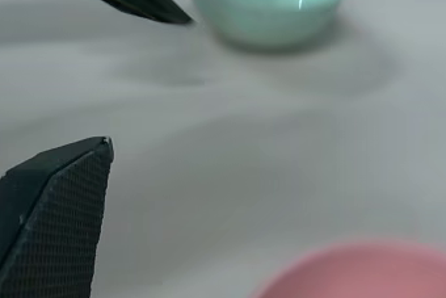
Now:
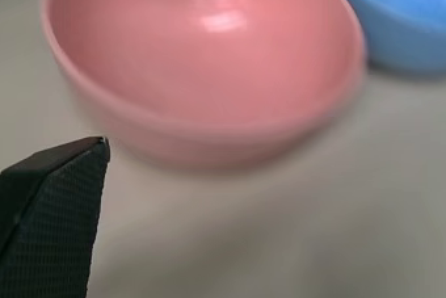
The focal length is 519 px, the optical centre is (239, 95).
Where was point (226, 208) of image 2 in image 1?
out of view
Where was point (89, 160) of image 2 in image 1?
on the gripper
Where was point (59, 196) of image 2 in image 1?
on the gripper
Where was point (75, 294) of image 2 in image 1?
on the gripper
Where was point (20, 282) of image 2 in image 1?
on the gripper
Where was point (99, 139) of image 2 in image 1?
on the gripper
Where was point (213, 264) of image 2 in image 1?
out of view
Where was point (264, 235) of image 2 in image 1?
out of view
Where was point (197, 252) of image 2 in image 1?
out of view
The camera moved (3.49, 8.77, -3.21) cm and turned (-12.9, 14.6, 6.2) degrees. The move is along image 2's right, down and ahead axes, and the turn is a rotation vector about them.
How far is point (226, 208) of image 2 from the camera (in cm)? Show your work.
Same point in image 1: out of view, so can't triangulate
Depth ≈ 22.4 cm
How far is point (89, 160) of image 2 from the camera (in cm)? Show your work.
Same point in image 1: it moves with the camera, so can't triangulate
Depth ≈ 9.1 cm
